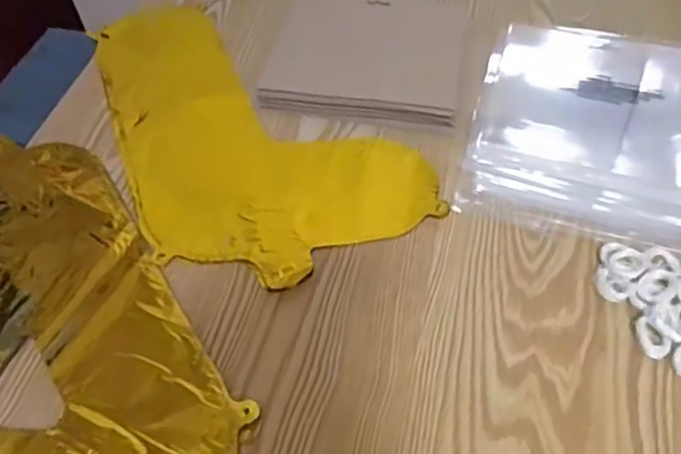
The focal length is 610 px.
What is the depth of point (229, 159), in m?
0.594
